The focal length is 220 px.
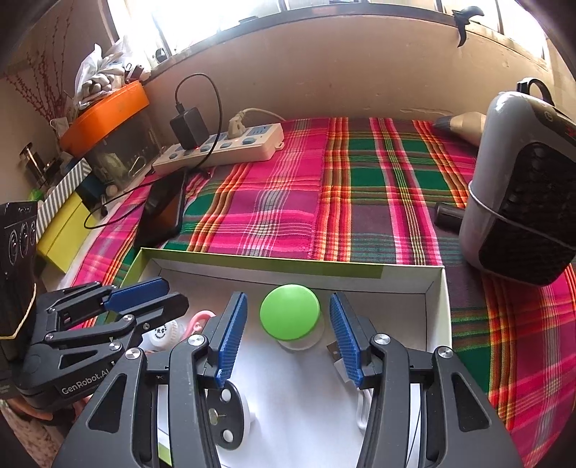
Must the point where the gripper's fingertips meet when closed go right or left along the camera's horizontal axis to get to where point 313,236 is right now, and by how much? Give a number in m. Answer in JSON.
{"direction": "right", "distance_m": 0.021}

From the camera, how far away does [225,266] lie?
0.514ft

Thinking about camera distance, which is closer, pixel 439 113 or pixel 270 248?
pixel 270 248

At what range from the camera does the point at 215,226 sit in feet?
0.725

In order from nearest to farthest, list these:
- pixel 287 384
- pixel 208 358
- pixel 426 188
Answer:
1. pixel 208 358
2. pixel 287 384
3. pixel 426 188

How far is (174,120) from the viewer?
0.290 metres

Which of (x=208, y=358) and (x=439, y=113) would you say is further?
(x=439, y=113)

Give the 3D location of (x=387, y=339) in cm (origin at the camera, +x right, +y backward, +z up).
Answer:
(4.0, -7.5, -3.9)

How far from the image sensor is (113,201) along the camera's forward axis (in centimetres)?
37.7

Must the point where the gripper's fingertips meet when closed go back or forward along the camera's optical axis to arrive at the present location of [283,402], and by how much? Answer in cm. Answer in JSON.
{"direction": "back", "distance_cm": 2.0}

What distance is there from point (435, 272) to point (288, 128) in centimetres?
33.2

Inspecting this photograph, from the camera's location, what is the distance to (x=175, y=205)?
258mm

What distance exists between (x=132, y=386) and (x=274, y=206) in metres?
0.194

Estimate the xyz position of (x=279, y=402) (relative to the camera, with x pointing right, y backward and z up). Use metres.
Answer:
(-0.004, -0.109, -0.098)

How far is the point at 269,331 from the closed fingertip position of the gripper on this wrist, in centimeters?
2.3

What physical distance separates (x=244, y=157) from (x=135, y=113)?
33.6cm

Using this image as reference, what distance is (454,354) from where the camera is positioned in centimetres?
5.9

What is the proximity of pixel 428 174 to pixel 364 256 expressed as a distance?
0.460ft

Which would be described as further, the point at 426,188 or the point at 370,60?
the point at 370,60

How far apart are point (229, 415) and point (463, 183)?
0.295 metres

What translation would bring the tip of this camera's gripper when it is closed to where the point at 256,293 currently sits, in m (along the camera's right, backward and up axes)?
(-0.024, -0.032, -0.003)

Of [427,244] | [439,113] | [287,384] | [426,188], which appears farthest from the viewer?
[439,113]

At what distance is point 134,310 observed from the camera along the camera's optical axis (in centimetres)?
11.2

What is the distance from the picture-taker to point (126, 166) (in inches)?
15.67

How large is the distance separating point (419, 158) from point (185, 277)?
0.967ft

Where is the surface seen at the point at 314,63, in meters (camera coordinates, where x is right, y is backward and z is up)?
(0.048, -0.293, 0.313)

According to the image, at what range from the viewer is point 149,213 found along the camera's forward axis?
266 millimetres
